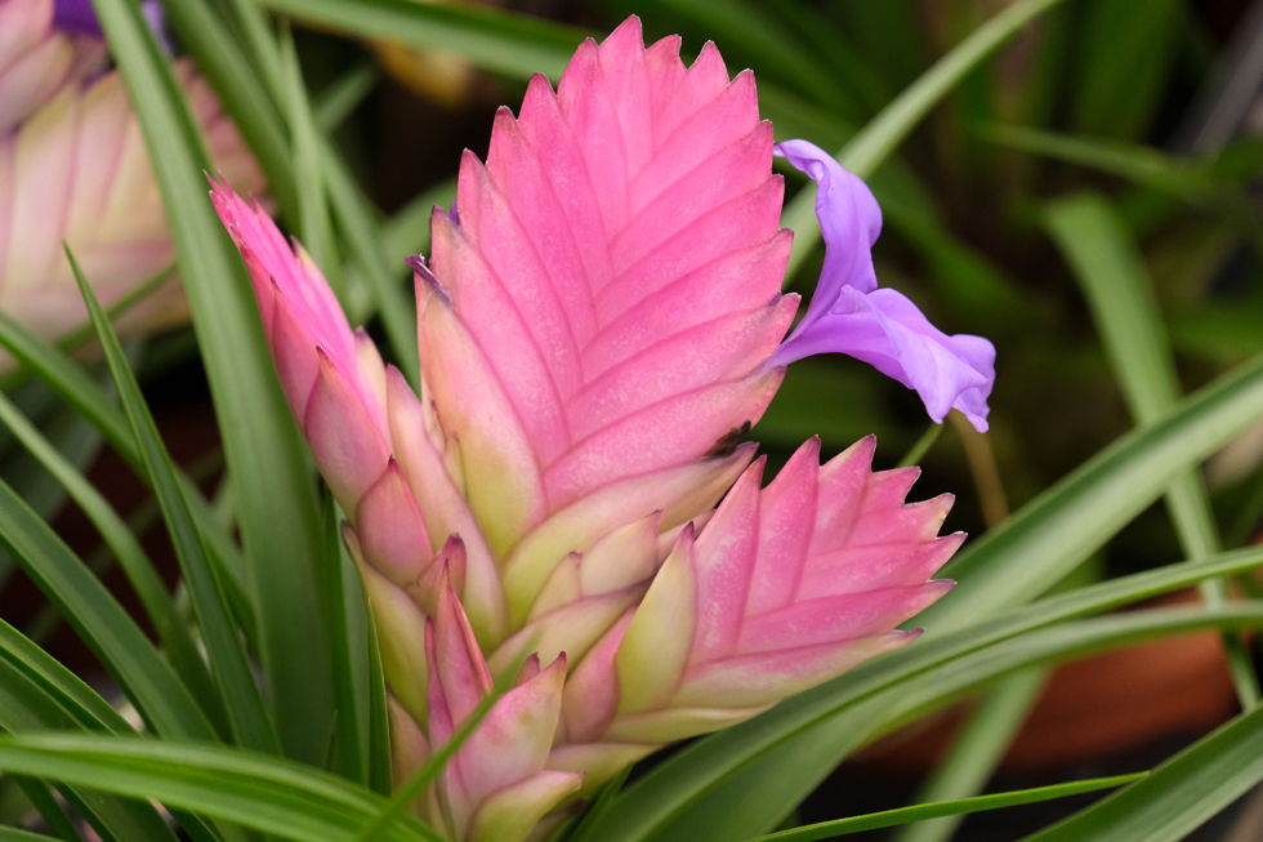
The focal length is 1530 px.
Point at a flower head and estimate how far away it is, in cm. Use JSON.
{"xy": [593, 444], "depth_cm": 22.6}
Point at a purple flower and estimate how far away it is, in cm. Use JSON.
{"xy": [879, 308], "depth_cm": 21.4}
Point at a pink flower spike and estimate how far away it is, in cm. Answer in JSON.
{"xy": [766, 602], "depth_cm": 22.3}
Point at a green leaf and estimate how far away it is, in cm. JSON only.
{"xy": [186, 546], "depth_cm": 26.8}
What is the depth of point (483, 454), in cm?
22.8
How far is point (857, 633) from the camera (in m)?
0.226
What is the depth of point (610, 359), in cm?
22.1
